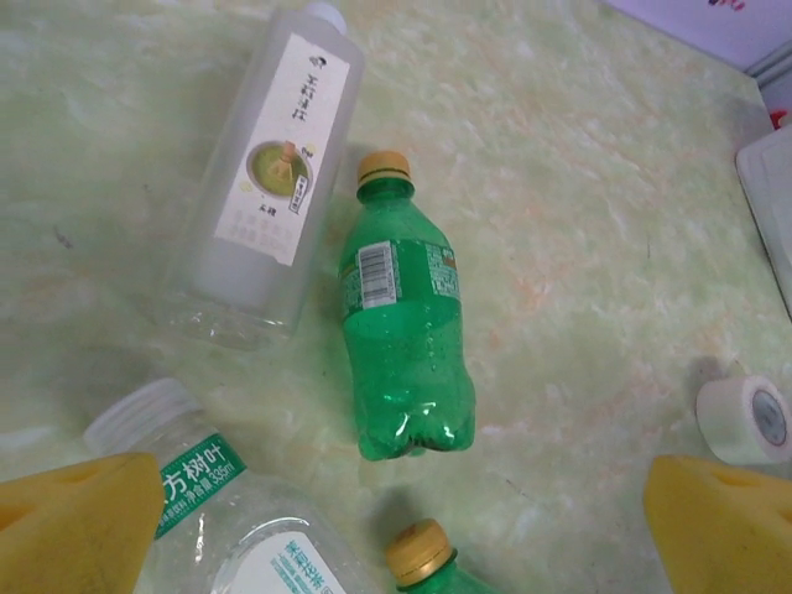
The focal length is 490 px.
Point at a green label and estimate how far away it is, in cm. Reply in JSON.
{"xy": [207, 467], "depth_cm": 17.7}
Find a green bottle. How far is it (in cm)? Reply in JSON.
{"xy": [402, 308], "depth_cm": 22.1}
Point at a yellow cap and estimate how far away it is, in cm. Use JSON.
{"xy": [422, 550], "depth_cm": 21.7}
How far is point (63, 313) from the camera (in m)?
0.208
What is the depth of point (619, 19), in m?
0.552
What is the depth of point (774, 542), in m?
0.063
